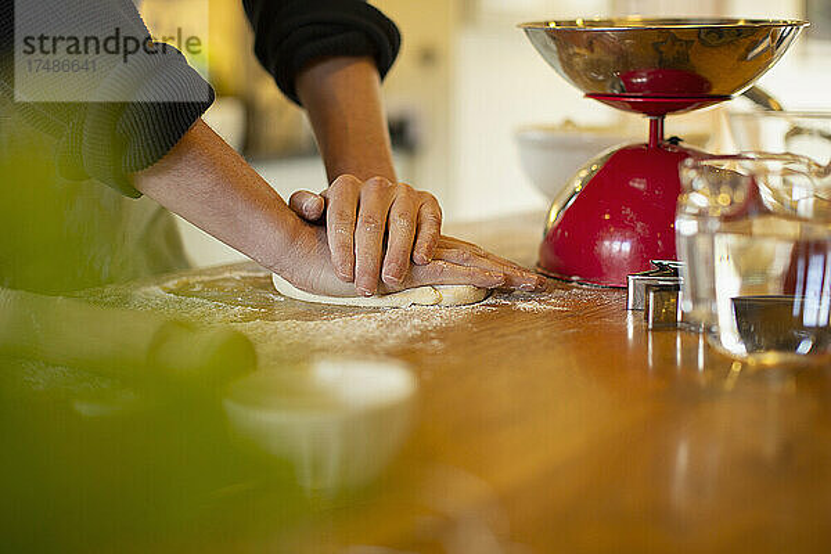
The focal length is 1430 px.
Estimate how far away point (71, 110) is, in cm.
103.3
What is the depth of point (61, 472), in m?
0.768
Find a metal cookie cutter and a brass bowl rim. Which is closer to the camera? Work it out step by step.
Metal cookie cutter: pixel (657, 294), depth ≈ 103.4 cm
Brass bowl rim: pixel (661, 22), depth ≈ 125.5 cm
Depths: 103.4 < 125.5
Closer: metal cookie cutter
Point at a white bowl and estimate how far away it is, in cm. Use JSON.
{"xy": [326, 418], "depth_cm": 76.0}
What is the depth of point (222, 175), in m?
1.083
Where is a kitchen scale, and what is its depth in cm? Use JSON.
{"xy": [655, 90], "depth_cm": 116.0}
